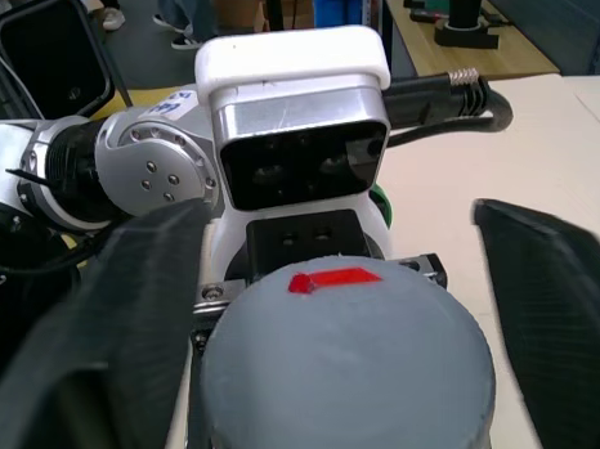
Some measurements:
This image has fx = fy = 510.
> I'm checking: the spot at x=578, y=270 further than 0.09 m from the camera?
no
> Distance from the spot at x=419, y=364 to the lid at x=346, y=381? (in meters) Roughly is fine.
0.01 m
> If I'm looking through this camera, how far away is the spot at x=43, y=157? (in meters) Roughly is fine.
0.28 m
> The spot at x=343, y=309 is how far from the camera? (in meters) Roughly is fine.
0.09 m
